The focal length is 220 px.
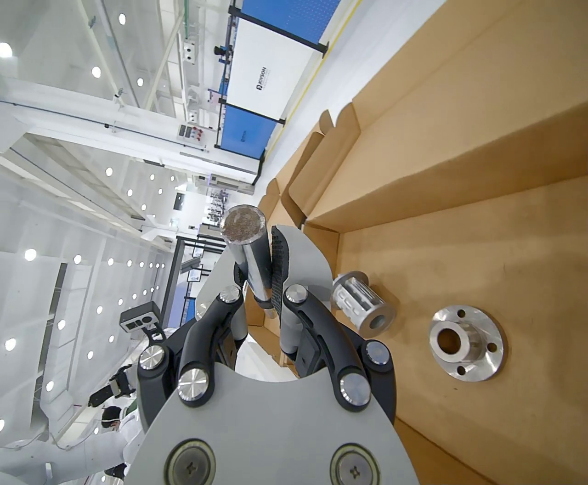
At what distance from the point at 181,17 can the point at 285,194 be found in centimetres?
527.7

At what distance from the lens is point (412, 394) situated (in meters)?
0.200

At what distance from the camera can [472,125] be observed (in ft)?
0.469

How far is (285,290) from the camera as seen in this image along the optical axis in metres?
0.088

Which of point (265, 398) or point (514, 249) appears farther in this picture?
point (514, 249)

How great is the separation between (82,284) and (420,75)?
5.955m

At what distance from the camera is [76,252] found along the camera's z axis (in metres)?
4.059

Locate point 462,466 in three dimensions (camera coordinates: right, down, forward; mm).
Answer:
(124, 167, 143)

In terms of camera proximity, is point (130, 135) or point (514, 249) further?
point (130, 135)

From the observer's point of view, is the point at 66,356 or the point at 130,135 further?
the point at 66,356

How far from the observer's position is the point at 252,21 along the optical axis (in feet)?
7.720

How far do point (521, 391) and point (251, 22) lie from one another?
11.364 ft

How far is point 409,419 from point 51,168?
5348 millimetres

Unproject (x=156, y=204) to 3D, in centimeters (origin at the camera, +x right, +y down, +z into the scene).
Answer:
(-332.3, -76.5, 535.3)

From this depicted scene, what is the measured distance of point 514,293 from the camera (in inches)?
5.76

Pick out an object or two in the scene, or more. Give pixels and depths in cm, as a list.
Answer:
- ribbed pulley (363,301): 23.1 cm
- rod (250,268): 10.1 cm
- flange (464,342): 15.0 cm

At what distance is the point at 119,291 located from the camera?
511.2cm

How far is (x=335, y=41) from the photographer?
2.325 m
